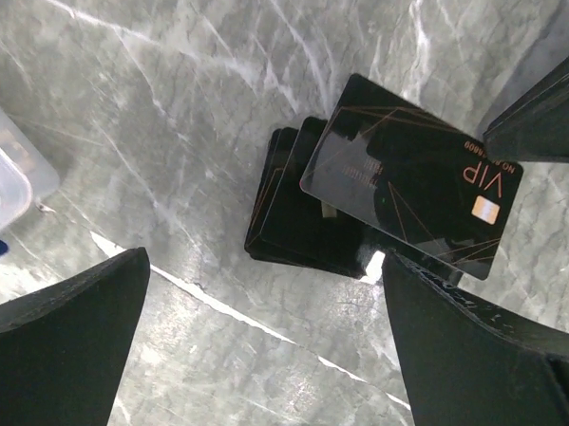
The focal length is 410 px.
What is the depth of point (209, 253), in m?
0.18
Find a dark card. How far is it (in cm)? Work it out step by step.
Pixel: (404, 172)
Opposite edges: (325, 130), (505, 221)
Span in pixels = √((505 - 325)² + (221 - 130)²) = 202 px
Real span ≈ 8.3 cm
Depth = focal length × real span / span in pixels = 410 × 8.3 / 202 = 16.8 cm
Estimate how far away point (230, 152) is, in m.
0.17
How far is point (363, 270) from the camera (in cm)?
17.6
